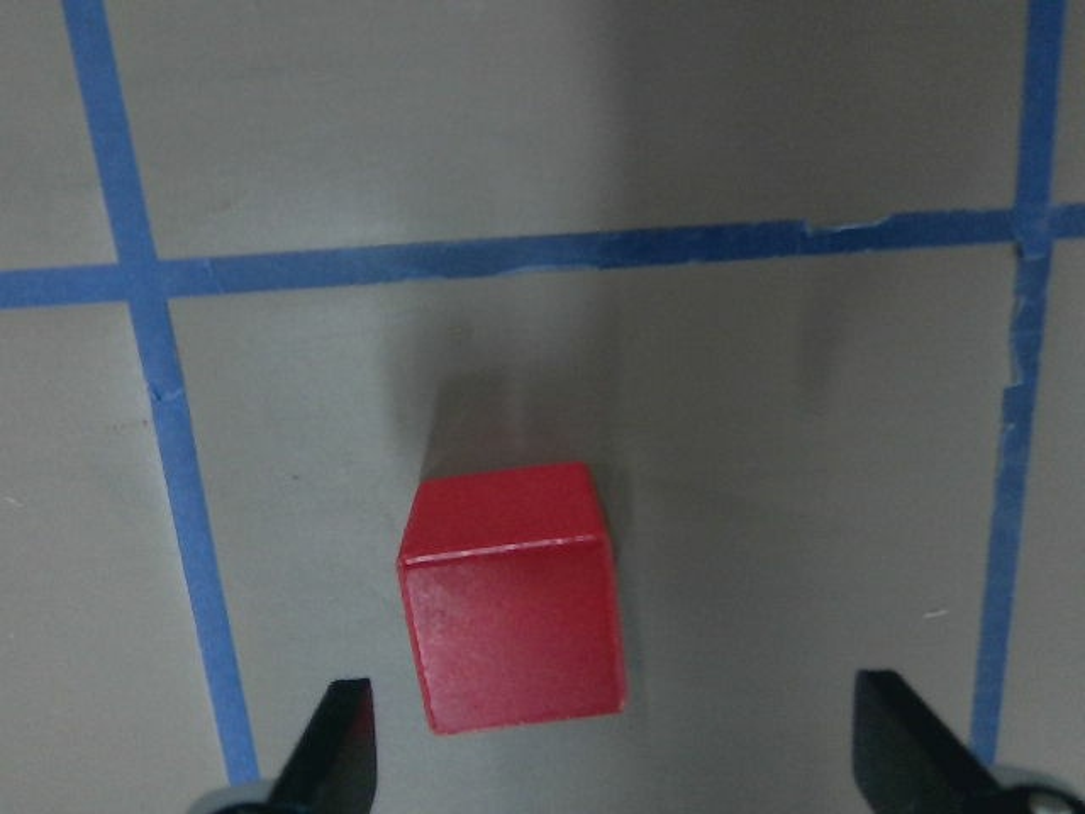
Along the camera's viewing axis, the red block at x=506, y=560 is 6.9 in out.
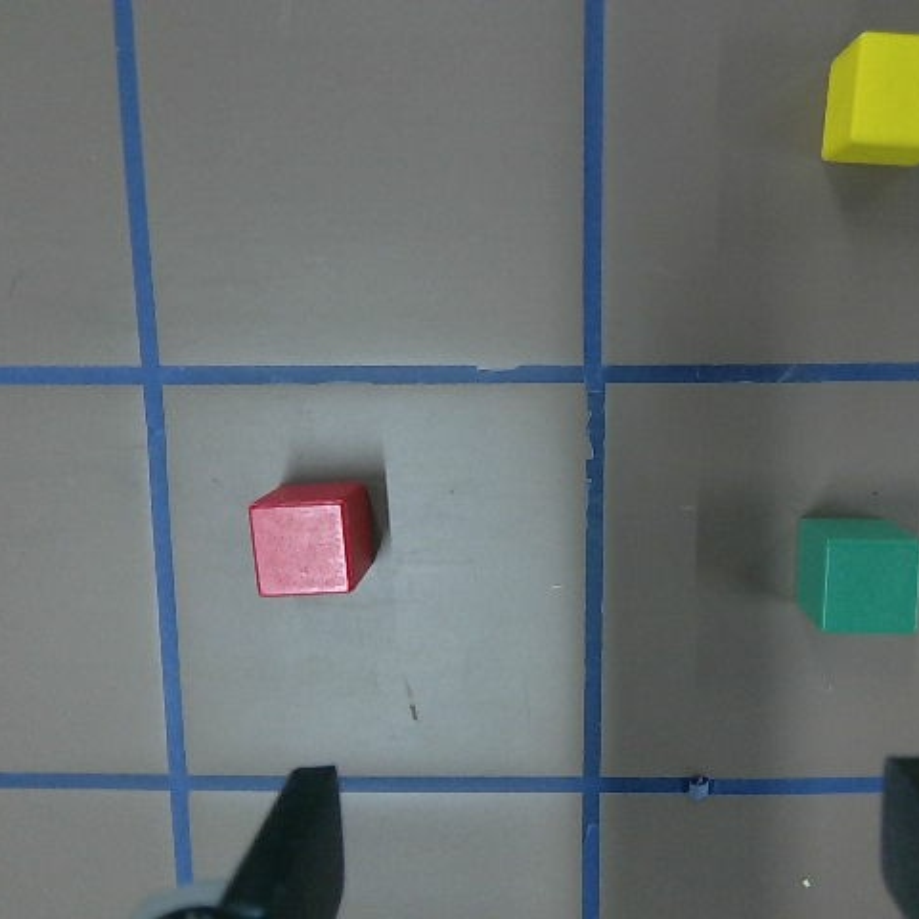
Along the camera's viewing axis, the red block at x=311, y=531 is 17.4 in out.
